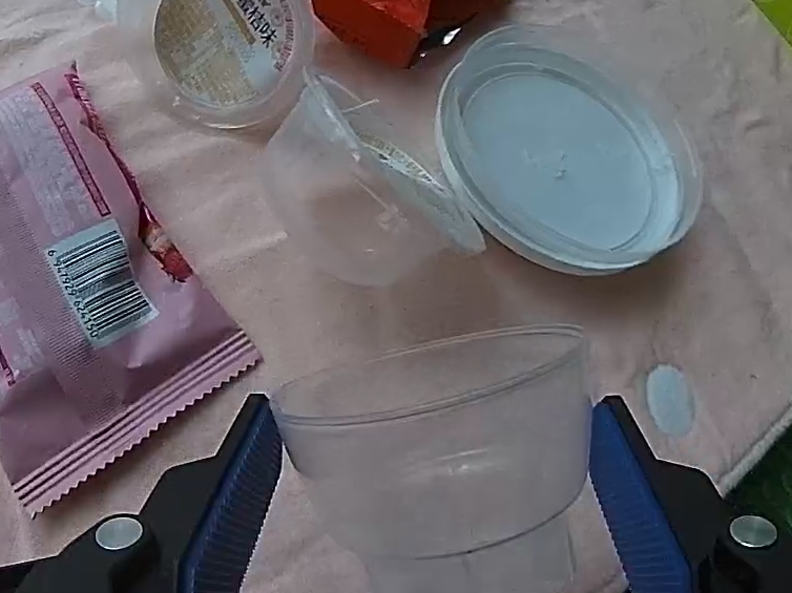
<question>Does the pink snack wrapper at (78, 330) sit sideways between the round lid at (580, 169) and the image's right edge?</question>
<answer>No</answer>
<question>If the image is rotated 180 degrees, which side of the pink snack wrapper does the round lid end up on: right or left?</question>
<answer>Left</answer>
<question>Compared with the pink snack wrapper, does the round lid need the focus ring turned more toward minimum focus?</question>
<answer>No</answer>
